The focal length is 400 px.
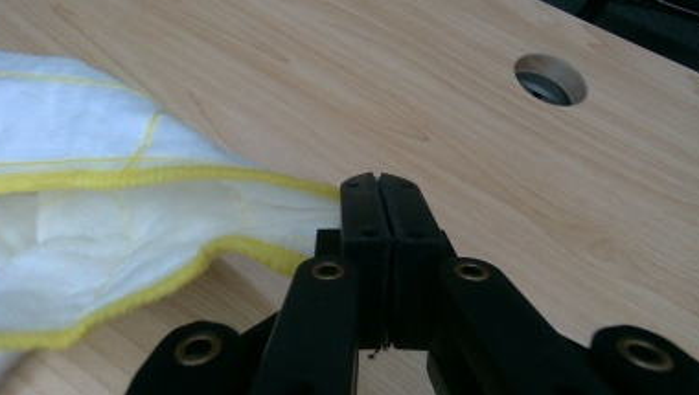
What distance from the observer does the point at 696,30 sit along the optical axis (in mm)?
1472

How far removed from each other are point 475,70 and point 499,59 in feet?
0.08

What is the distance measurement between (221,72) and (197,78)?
0.01 metres

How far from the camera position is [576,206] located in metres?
0.22

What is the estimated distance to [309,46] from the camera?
25.5 cm

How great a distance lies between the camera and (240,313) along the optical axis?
16.5 centimetres

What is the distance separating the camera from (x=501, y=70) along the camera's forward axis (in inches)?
10.56

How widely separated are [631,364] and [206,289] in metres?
0.15

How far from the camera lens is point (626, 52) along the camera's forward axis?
11.71 inches

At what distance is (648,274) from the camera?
20.2cm

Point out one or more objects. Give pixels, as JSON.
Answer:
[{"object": "cloth", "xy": [85, 217]}]

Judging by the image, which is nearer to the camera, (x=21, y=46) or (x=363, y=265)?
(x=363, y=265)

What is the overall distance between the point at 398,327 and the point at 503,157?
17.3 centimetres

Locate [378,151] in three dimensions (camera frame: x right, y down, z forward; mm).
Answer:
(15, -25, 218)

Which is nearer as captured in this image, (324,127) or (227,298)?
(227,298)

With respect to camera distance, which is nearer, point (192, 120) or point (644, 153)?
point (192, 120)

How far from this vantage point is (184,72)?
229mm

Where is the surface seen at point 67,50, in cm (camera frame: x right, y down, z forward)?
(-16.6, -8.6, 22.6)
